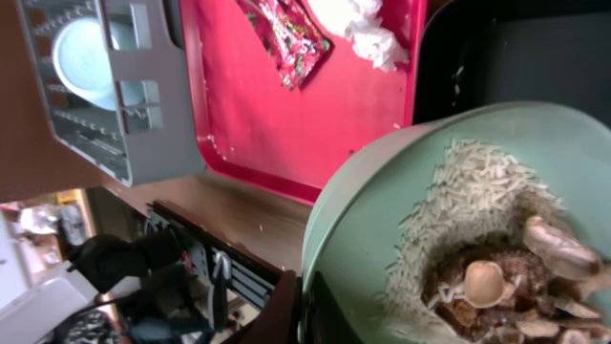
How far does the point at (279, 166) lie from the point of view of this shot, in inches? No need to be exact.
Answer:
Somewhere near 13 inches.
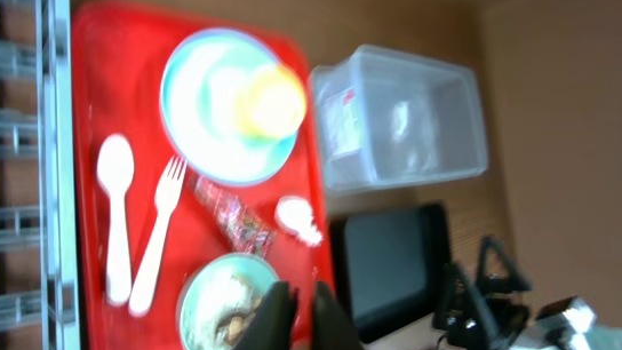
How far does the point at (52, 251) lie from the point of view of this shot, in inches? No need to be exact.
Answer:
Somewhere near 11 inches.
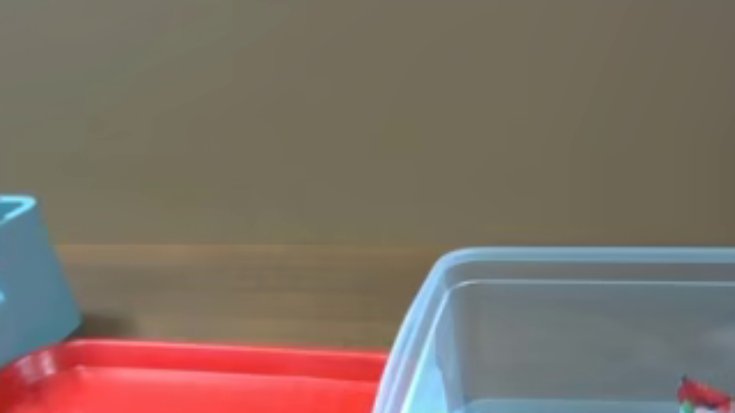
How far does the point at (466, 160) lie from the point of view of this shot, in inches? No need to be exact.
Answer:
Somewhere near 24 inches.
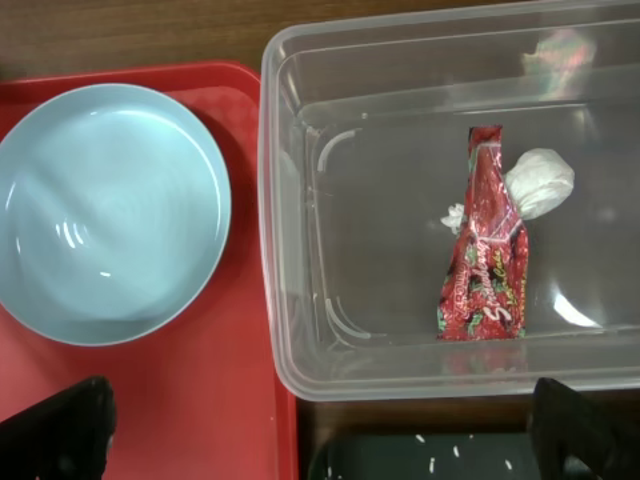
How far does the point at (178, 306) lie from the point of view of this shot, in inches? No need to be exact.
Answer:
Somewhere near 11 inches.
